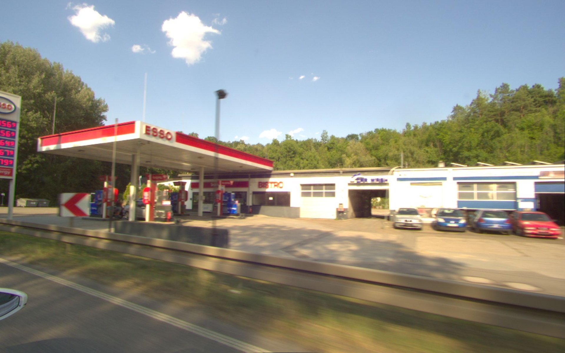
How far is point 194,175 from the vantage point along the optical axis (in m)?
33.3

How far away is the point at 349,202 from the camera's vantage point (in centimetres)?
2713

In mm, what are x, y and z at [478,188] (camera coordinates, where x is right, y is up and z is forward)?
(14643, -484, 21677)

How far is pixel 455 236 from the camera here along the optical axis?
53.6ft

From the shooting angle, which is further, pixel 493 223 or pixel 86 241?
pixel 493 223

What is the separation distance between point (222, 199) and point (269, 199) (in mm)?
5284

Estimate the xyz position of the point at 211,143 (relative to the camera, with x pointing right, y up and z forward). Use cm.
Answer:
(-507, 267, 2058)

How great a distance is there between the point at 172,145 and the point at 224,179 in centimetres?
1430

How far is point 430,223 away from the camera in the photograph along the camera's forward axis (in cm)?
2264

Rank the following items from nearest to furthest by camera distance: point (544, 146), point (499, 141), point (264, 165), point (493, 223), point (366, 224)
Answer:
point (493, 223)
point (366, 224)
point (264, 165)
point (544, 146)
point (499, 141)

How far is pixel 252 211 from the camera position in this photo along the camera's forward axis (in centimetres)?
2976

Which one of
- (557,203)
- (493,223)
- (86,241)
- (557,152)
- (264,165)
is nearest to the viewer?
(86,241)

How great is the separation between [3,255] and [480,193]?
84.8 ft

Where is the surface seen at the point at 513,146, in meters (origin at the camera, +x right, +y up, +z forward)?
(54.73, 7.98, 68.54)

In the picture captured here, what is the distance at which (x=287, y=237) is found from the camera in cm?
1490

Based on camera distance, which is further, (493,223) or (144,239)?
(493,223)

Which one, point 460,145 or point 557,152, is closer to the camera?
point 557,152

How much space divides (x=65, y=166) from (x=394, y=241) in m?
73.1

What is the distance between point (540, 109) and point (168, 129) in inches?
3870

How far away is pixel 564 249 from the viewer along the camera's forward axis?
12.7 m

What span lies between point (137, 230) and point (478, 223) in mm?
18543

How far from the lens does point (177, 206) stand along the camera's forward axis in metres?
27.8

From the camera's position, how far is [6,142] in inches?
622
